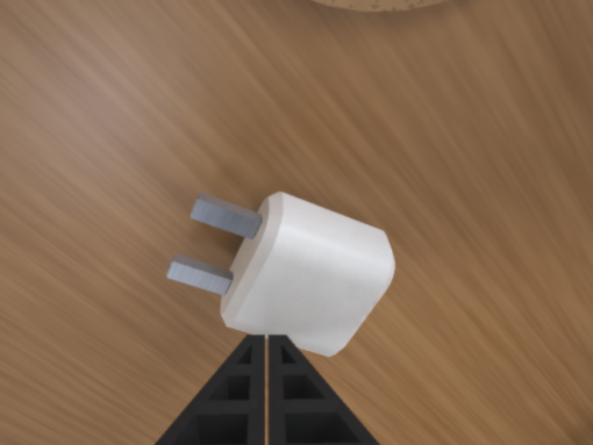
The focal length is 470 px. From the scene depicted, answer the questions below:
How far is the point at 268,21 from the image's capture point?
113 millimetres

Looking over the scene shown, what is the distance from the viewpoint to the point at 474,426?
0.20 m

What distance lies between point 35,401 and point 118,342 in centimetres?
5.0

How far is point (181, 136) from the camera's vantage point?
0.13m

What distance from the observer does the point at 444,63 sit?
120 mm

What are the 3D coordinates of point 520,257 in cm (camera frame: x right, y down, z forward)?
(7.3, 1.1, 15.6)

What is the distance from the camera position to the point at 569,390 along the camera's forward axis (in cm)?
19.5

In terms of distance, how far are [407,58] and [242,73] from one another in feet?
0.14

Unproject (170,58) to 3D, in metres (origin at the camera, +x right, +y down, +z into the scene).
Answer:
(-0.031, -0.041, 0.116)

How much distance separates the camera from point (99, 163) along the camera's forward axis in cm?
13.0

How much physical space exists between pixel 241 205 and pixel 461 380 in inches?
4.59

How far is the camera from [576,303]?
168mm

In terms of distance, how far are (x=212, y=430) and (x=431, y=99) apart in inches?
3.83

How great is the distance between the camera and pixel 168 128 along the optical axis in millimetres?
125

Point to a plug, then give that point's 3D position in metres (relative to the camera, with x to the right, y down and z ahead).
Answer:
[293,271], at (-0.001, 0.013, 0.122)
